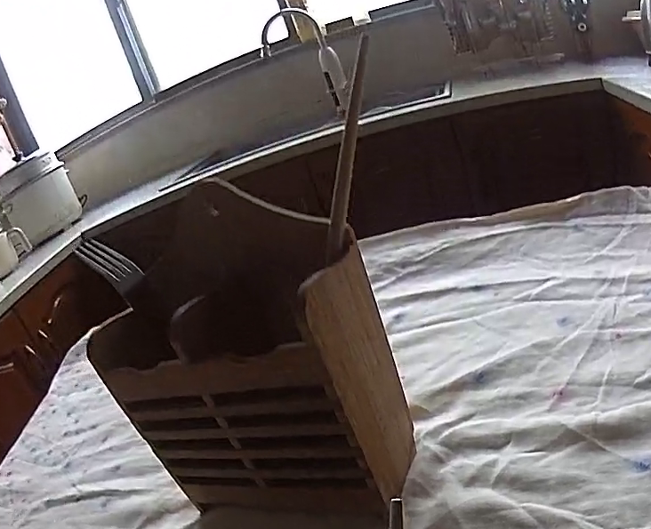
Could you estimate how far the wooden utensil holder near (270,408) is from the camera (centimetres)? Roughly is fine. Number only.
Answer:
26
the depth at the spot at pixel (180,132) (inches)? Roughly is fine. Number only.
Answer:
77
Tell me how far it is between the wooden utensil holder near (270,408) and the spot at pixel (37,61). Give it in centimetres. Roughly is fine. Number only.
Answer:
246
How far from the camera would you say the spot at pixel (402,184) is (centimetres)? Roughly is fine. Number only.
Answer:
129
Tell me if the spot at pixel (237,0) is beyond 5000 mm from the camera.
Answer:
no
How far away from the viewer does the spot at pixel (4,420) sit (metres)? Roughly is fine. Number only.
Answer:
1.10
